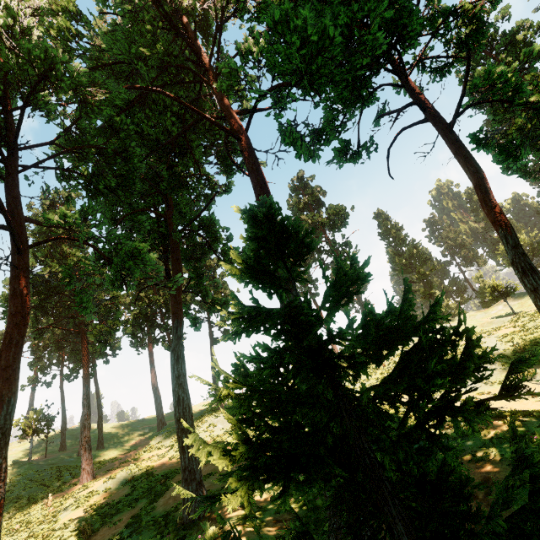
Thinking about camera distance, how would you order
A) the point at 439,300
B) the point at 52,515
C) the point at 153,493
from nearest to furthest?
the point at 439,300 → the point at 153,493 → the point at 52,515

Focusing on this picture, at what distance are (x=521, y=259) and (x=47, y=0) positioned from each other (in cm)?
1756

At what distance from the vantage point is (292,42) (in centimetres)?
657

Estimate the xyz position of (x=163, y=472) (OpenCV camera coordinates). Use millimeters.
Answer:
(-7357, 13986, 18609)

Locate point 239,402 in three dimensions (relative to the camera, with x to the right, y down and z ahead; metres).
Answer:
(-0.29, 1.24, 2.54)

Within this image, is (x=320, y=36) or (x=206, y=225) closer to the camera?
(x=320, y=36)

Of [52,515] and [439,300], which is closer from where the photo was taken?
[439,300]

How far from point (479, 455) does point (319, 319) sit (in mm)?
10978

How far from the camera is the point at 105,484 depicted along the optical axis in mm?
19406

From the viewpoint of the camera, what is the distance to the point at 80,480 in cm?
2250

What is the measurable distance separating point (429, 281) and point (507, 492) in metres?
57.4

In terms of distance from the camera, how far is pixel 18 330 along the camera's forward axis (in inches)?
288

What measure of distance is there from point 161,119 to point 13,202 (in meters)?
7.49

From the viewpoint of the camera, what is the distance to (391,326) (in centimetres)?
271

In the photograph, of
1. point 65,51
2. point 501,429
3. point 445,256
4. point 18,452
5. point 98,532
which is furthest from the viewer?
point 445,256

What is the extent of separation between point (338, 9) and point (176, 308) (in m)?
13.4

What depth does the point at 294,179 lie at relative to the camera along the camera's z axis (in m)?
44.7

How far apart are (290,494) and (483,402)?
11067mm

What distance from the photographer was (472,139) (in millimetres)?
10500

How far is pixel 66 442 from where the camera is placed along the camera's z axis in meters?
40.5

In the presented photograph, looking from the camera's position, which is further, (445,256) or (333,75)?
(445,256)

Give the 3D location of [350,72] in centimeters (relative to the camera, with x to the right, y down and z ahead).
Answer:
(253, -620, 849)

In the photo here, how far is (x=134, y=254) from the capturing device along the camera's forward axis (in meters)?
8.37
